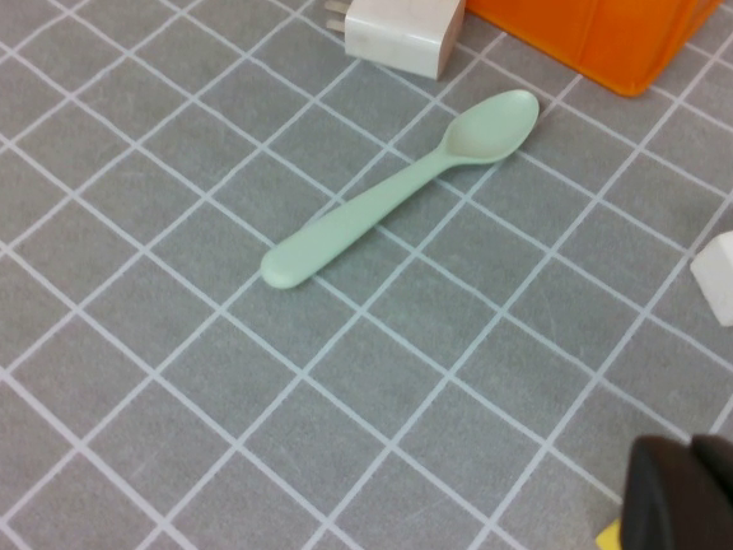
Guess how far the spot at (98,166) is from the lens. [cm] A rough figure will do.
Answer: 39
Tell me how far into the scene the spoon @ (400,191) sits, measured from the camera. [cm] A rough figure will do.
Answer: 37
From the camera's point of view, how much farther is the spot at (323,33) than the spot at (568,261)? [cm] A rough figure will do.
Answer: 7
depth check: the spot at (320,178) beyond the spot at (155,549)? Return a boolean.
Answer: True
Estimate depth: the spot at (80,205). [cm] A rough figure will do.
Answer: 37
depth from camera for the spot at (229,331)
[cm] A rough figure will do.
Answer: 34
